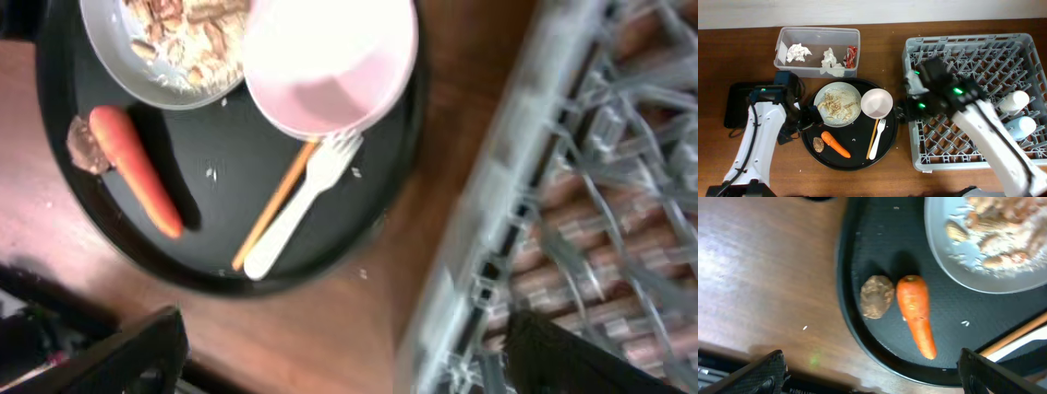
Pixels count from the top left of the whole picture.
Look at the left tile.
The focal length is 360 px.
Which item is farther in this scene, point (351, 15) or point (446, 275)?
point (351, 15)

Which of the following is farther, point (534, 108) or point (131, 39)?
point (131, 39)

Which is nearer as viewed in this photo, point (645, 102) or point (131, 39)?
point (645, 102)

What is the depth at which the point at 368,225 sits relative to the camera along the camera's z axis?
28.3cm

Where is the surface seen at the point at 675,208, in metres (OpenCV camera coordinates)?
(0.219, 0.008, 0.233)

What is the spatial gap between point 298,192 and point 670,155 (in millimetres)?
261

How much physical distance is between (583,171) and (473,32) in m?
0.124

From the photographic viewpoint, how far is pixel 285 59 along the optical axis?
25.4cm

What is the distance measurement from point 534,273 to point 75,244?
45.6 centimetres

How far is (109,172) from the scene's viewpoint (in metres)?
0.353

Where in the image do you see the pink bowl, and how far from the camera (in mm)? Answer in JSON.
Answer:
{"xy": [326, 54], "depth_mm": 250}

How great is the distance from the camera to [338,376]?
32.8 centimetres

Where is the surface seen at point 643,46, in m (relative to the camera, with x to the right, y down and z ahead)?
(0.187, -0.093, 0.220)

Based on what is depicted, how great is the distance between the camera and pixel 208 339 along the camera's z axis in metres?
0.359

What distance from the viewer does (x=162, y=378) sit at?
3.31 inches

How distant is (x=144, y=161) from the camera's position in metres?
0.321

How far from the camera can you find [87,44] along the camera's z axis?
0.336 m

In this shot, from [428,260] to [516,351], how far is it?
0.648ft
